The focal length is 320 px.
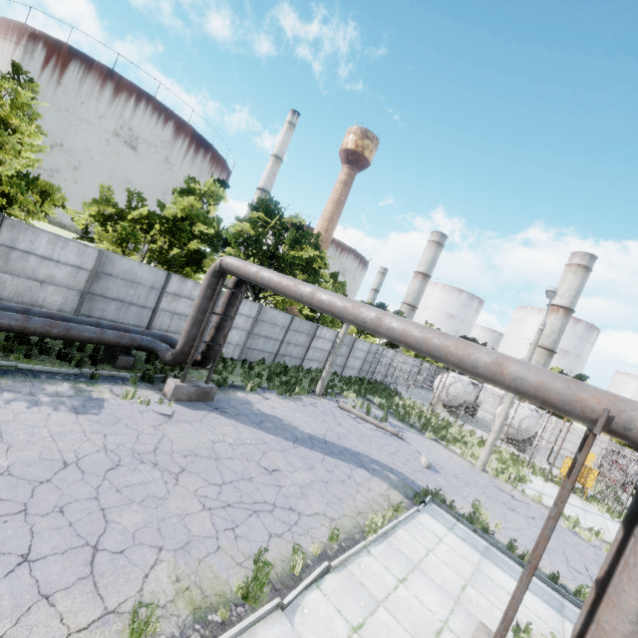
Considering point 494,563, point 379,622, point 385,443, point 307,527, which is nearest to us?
point 379,622

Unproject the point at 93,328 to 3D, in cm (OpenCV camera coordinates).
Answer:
(-772, 32, 1091)

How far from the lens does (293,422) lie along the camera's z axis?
13570 mm

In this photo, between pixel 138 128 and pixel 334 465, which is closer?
pixel 334 465

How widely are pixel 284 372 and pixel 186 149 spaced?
69913mm

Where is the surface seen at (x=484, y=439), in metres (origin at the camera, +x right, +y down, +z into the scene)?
(13.11, 9.49, 25.20)

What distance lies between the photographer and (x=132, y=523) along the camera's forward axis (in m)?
5.76

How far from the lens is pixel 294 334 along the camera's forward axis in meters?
22.3

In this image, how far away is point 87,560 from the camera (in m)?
4.84

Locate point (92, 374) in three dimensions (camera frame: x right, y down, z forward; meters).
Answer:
(-7.20, 1.76, 10.13)

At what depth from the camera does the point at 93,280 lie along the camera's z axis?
1288 cm

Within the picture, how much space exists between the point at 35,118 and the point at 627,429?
61.9 feet

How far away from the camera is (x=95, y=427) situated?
797 cm

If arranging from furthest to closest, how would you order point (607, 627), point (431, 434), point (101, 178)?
point (101, 178) → point (431, 434) → point (607, 627)

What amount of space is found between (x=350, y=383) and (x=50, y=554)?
20325 millimetres

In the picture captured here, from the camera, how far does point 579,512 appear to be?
17562 mm

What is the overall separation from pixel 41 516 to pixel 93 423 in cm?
316

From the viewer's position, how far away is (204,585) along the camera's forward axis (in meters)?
5.20

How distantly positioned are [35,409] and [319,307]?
288 inches

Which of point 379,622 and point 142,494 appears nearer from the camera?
point 379,622

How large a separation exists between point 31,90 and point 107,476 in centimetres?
1456

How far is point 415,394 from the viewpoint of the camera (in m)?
36.2
